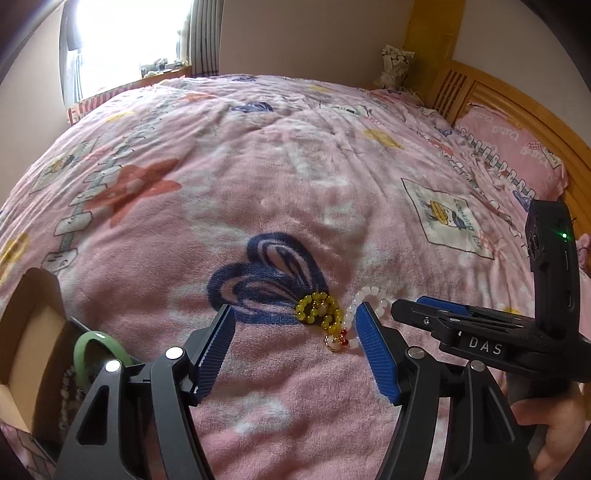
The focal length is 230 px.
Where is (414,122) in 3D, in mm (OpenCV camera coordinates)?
(564, -615, 816)

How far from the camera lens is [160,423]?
41 millimetres

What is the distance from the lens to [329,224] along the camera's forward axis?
27.4 centimetres

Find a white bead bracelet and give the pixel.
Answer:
[364, 295]

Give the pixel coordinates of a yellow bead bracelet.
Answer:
(318, 309)

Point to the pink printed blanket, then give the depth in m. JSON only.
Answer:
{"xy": [295, 166], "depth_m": 0.355}

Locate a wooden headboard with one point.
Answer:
[476,92]

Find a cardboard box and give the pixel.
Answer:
[26,354]

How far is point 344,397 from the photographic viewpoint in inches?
6.40

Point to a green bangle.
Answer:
(94, 349)

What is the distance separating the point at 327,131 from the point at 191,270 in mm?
456

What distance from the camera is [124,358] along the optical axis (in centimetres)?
11.5

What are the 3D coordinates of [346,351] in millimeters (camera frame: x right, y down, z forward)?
(49, 90, 194)

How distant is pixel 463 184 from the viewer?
44.5cm

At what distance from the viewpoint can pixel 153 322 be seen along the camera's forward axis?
0.567ft

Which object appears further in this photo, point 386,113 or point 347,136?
point 386,113

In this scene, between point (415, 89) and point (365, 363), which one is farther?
point (415, 89)

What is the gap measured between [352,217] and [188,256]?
206 mm

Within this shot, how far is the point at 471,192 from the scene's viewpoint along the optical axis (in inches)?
16.89

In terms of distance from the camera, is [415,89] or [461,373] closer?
[461,373]

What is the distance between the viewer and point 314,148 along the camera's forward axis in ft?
1.336

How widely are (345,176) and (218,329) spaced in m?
0.324

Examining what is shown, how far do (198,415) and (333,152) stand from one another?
1.471 feet
